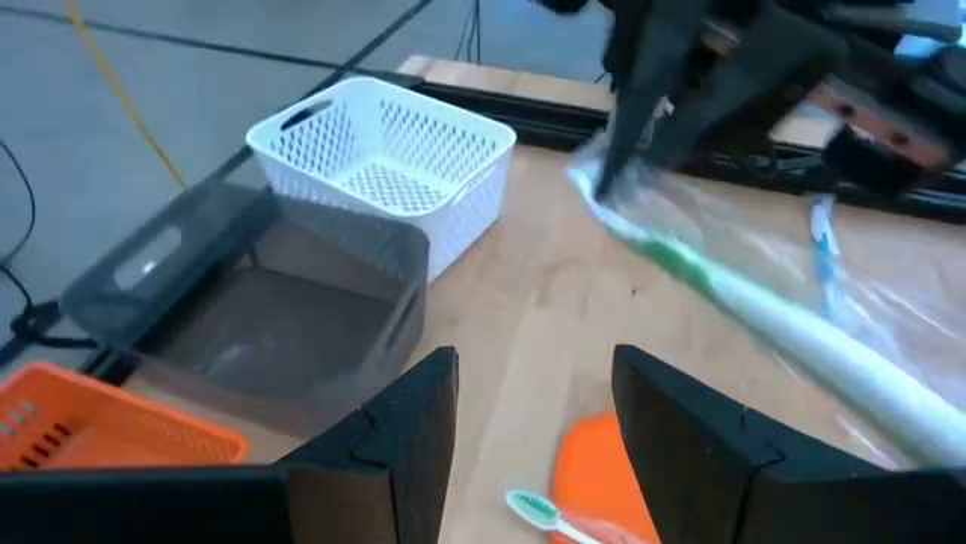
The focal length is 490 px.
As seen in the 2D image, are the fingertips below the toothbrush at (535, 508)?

No.

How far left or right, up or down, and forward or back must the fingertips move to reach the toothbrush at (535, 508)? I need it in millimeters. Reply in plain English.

17 millimeters to the right, 167 millimeters down and 123 millimeters forward in the hand's frame.

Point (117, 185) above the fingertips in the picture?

Yes.

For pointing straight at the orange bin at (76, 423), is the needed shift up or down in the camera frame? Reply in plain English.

Down, as the camera sees it.

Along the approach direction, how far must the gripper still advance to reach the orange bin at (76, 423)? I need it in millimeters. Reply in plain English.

155 millimeters ahead.

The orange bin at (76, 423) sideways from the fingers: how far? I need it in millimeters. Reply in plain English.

From here, 267 millimeters to the left.

